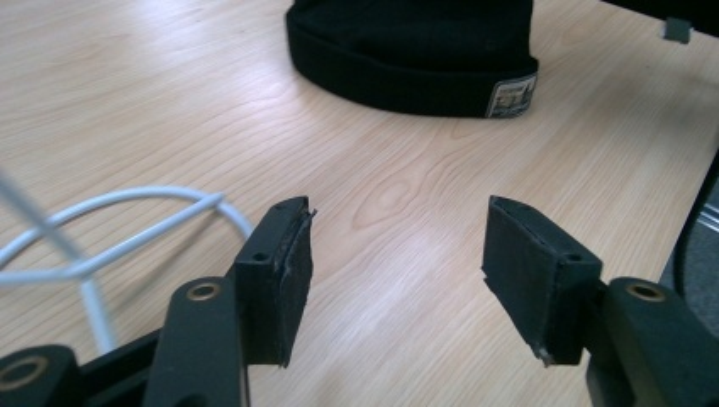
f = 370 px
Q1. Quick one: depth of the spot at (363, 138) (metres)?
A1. The z-distance from the camera to the spot at (363, 138) is 0.241 meters.

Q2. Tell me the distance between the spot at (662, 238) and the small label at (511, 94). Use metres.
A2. The actual distance between the spot at (662, 238) and the small label at (511, 94) is close to 0.122 meters.

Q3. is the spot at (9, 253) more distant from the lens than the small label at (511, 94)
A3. no

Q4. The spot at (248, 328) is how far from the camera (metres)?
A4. The depth of the spot at (248, 328) is 0.073 meters.

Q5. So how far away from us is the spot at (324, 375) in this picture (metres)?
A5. The spot at (324, 375) has a depth from the camera of 0.151 meters.

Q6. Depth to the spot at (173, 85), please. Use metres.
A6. From where the picture was taken, the spot at (173, 85) is about 0.271 meters away.

